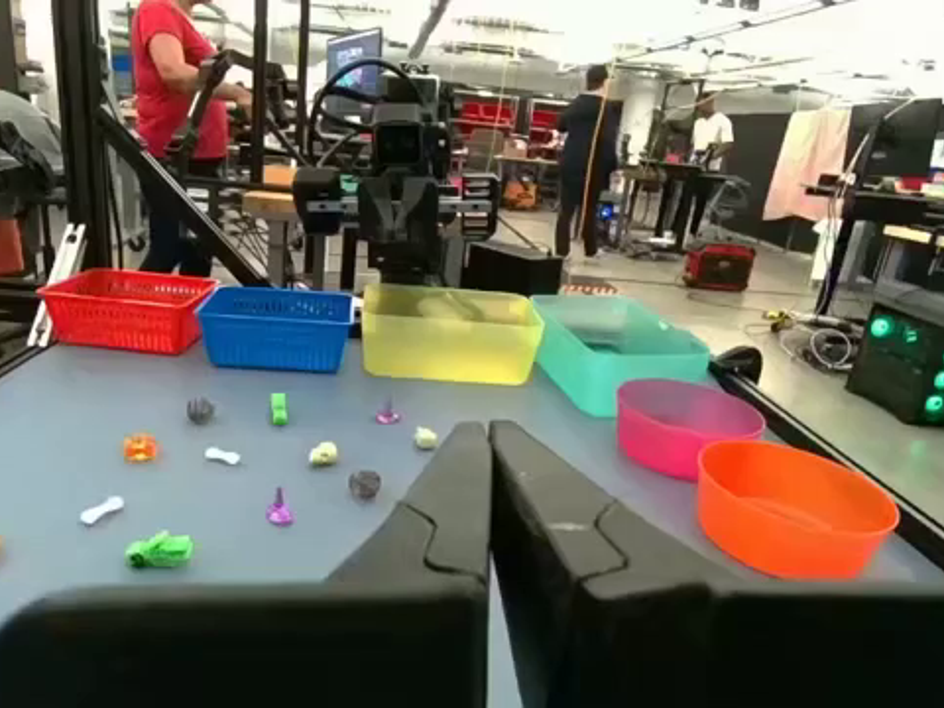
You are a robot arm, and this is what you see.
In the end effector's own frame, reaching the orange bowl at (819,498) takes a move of 27.1 centimeters to the right, 20.1 centimeters down and 28.9 centimeters forward.
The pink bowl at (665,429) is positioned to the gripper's right.
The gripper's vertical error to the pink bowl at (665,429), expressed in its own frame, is 17.4 centimeters down.
